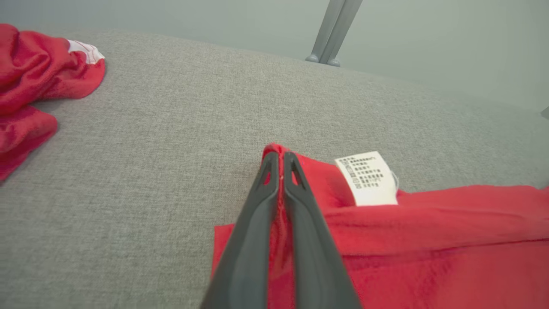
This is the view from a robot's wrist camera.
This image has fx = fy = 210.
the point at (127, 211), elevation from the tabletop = 0.0 centimetres
